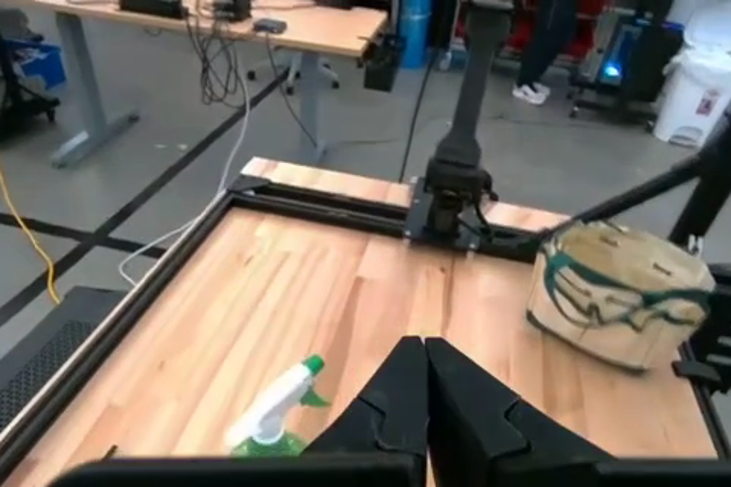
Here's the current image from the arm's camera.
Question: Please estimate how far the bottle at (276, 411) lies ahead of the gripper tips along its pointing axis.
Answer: around 232 millimeters

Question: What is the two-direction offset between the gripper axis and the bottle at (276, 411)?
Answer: 93 millimeters left; 175 millimeters down

